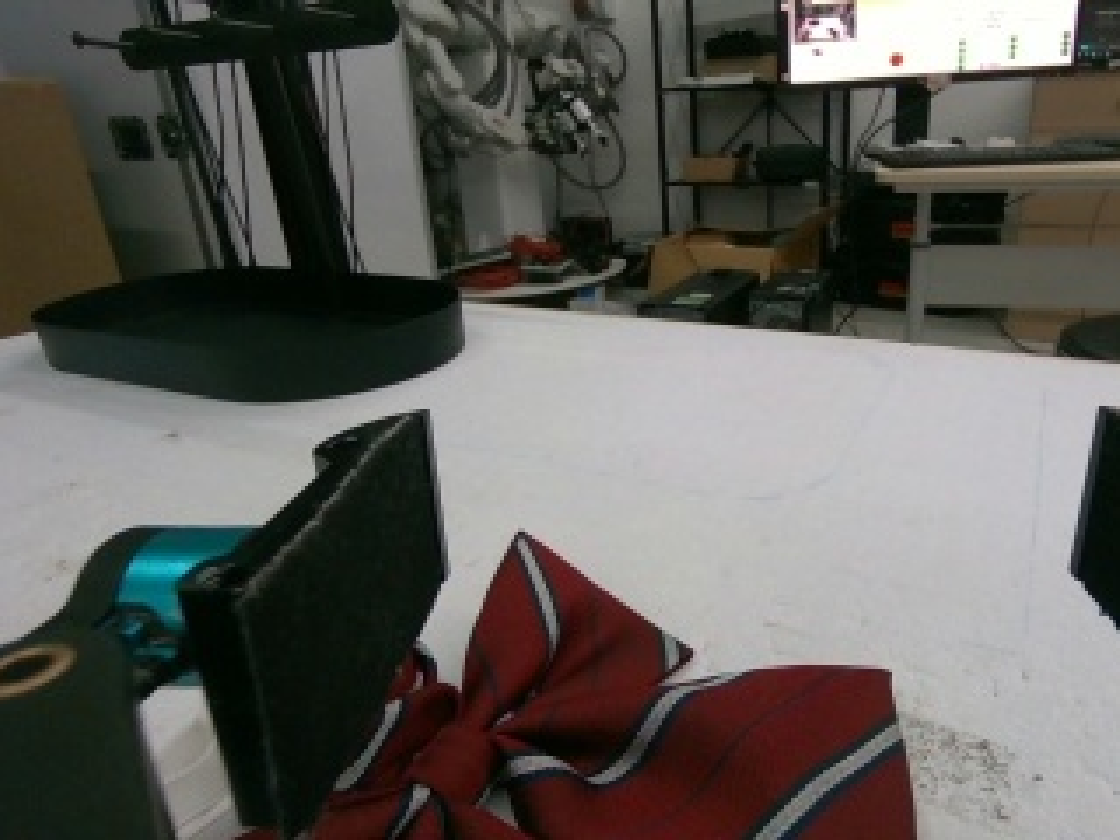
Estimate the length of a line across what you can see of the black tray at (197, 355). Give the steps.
Actual size ≈ 25.1 cm
Edge pixels: (40, 336), (463, 336)
Apparent size = 463 - 40 = 423 px
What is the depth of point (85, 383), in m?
0.434
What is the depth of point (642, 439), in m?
0.328
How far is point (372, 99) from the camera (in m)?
2.355
